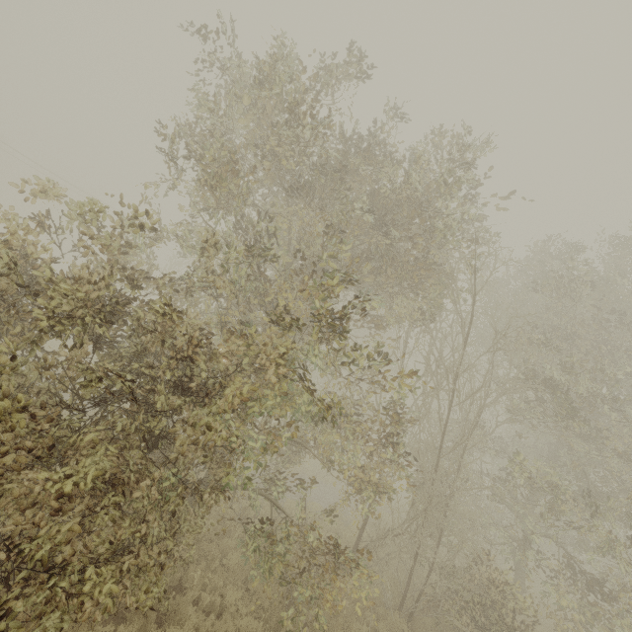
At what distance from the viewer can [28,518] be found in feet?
11.7

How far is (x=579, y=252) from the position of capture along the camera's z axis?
11.6m

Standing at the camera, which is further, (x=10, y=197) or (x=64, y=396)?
(x=10, y=197)

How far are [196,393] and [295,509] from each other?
10437 mm

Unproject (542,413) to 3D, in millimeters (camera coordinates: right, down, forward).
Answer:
(7749, 3326, 10805)

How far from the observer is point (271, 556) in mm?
6434

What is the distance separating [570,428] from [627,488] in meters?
2.71

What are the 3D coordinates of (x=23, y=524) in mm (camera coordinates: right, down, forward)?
(-3252, 2320, 3510)

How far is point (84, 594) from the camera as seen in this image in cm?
380

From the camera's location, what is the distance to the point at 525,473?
8.91 m

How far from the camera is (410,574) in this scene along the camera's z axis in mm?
8586

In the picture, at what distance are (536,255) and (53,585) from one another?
19058 millimetres

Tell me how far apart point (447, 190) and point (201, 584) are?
9996mm

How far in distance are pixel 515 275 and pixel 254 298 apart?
47.0 feet

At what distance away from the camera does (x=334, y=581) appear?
6316 mm

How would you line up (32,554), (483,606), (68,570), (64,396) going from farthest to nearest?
1. (64,396)
2. (483,606)
3. (68,570)
4. (32,554)

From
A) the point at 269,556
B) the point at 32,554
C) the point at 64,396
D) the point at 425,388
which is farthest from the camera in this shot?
the point at 64,396

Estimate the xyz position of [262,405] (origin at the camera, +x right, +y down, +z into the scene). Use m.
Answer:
(-0.81, 1.35, 4.77)

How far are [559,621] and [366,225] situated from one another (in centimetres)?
1240

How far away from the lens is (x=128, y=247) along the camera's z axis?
526cm

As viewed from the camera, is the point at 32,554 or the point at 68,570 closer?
the point at 32,554

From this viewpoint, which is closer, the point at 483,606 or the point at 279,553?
the point at 279,553
